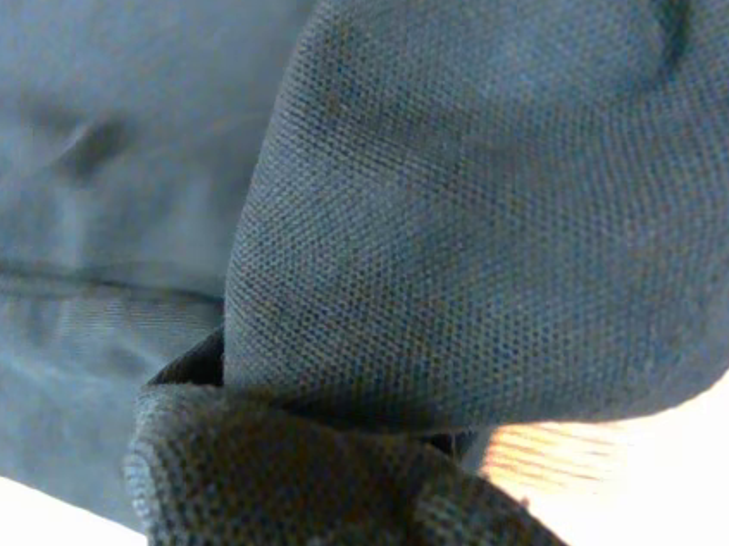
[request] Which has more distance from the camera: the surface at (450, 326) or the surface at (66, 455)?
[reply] surface at (66, 455)
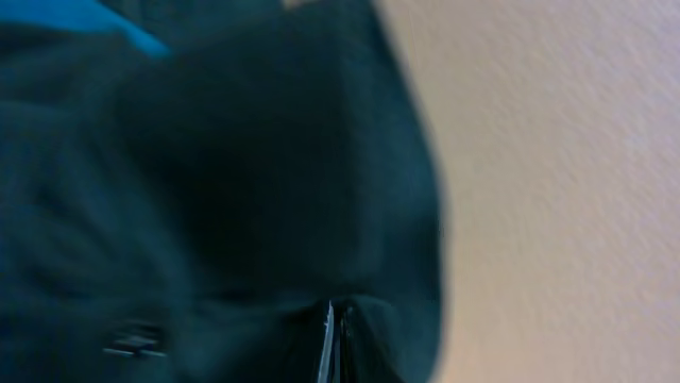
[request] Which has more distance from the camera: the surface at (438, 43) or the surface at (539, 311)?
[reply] surface at (539, 311)
